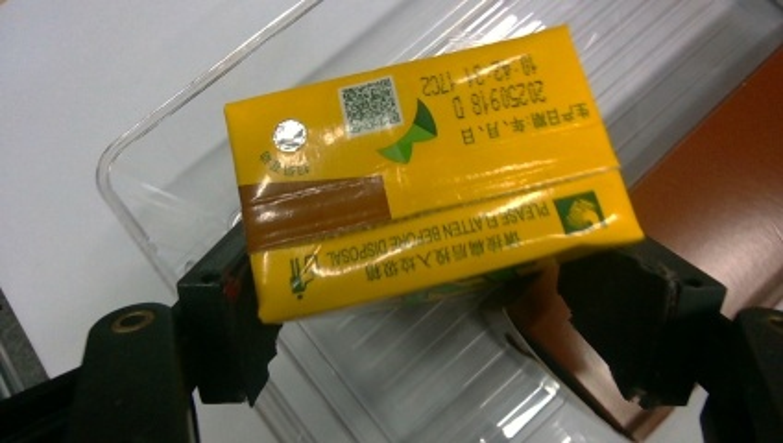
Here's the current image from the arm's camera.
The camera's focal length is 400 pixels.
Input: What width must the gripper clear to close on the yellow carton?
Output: 3.9 cm
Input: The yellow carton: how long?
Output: 6.6 cm
